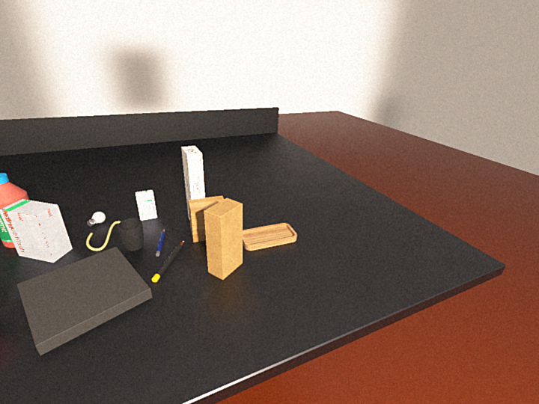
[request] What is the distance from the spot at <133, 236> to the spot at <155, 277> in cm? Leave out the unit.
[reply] 11.9
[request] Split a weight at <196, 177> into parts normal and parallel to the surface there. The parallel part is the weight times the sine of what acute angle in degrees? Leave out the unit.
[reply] 90
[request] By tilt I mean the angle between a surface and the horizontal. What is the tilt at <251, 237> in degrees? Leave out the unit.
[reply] 0
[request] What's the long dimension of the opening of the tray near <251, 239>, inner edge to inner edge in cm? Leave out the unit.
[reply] 11.7
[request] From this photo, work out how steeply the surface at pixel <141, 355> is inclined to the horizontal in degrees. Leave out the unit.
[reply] 0
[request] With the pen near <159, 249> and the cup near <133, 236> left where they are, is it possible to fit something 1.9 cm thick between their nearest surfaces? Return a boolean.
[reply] true
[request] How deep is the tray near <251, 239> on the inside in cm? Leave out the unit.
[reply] 0.8
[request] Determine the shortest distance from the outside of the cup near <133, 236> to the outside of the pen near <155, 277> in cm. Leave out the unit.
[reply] 7.4
